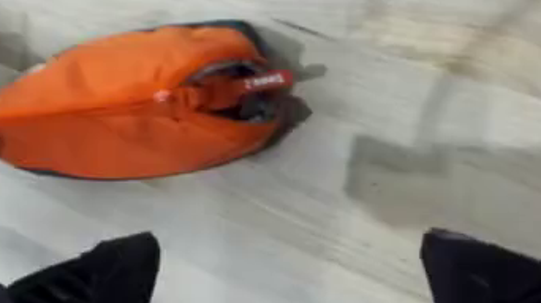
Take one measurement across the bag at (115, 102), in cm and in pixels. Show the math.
Physical size: about 8.6 cm
Opposite edges: (104, 37), (128, 179)
Size in the image = sqrt((128 - 104)^2 + (179 - 37)^2) = 144 px
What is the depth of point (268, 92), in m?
0.325
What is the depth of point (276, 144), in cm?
36.9
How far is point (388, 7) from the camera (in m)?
0.319
